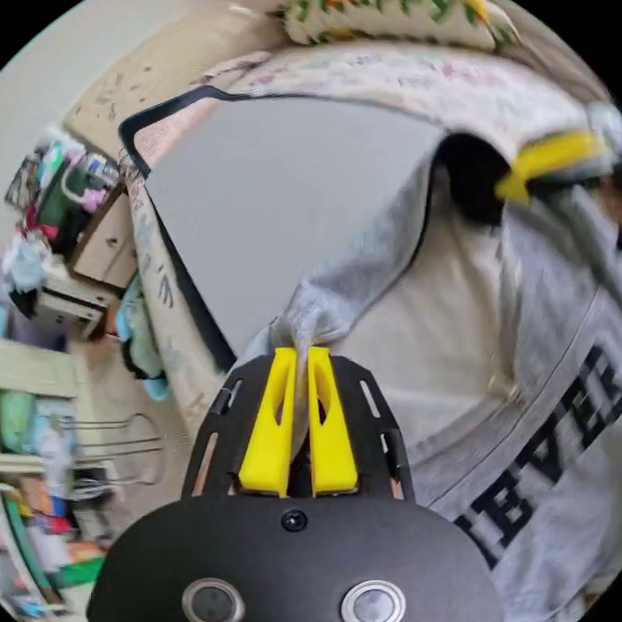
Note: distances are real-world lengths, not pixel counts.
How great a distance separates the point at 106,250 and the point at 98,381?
38.34 inches

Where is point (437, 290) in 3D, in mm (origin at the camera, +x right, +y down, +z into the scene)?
(118, -22, 193)

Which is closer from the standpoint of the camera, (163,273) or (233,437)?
(233,437)

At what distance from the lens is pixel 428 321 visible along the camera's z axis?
19.0 cm

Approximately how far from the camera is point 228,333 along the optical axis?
263 millimetres

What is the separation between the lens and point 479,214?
0.594 ft

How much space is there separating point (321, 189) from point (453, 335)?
24.2cm

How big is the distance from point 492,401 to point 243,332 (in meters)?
0.266

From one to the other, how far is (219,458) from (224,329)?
225mm

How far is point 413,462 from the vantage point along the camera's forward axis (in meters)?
0.155

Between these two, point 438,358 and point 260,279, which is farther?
point 260,279

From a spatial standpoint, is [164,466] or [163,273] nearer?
[163,273]

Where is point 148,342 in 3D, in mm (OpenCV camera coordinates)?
(-478, 77, 559)

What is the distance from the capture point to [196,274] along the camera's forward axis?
1.064ft

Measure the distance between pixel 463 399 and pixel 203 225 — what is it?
440 mm

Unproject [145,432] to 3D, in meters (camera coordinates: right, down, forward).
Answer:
(-0.855, 0.594, 0.855)

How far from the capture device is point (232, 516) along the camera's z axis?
3.8 centimetres

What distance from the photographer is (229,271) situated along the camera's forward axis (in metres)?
0.298

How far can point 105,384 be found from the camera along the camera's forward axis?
108.4cm

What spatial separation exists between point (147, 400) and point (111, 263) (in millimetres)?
777

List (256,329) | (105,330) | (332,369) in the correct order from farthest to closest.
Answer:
(105,330) > (256,329) > (332,369)

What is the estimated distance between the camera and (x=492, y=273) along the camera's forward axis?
0.169 meters

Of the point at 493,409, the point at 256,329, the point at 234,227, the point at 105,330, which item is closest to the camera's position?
the point at 493,409
